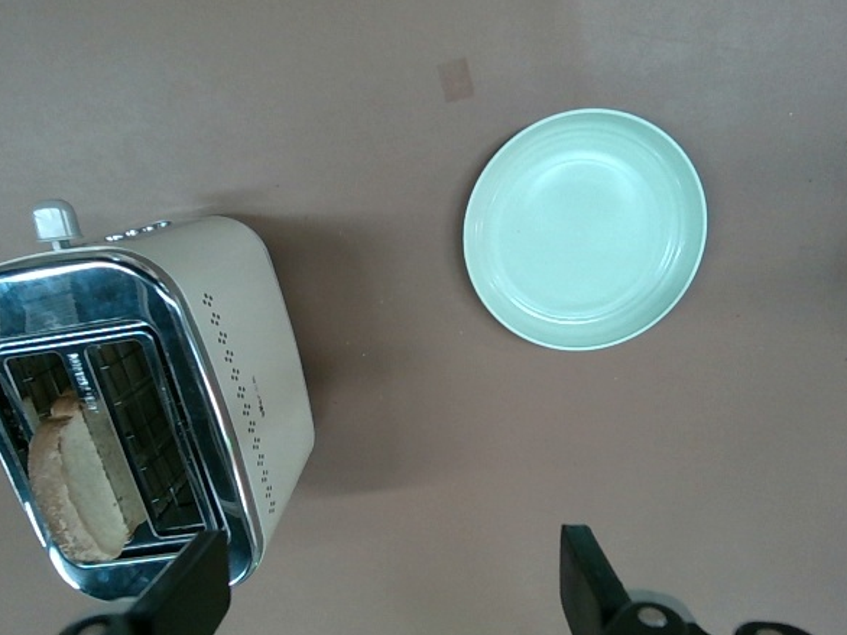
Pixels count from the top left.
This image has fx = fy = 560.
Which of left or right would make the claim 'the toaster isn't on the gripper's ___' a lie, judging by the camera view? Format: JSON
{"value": "left"}
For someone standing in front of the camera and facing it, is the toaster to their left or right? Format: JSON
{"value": "right"}
